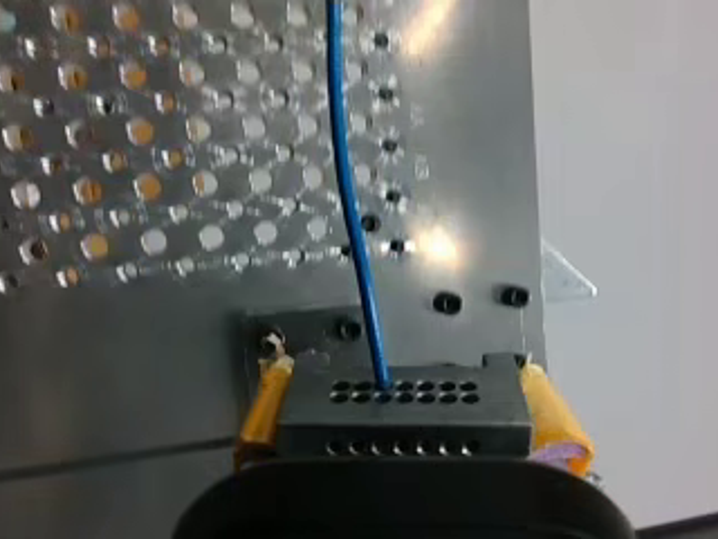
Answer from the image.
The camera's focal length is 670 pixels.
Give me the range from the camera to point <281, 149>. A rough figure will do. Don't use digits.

Twenty-six centimetres.

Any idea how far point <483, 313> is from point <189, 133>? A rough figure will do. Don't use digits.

Thirteen centimetres.

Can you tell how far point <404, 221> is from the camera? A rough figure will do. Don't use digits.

Twenty-seven centimetres.

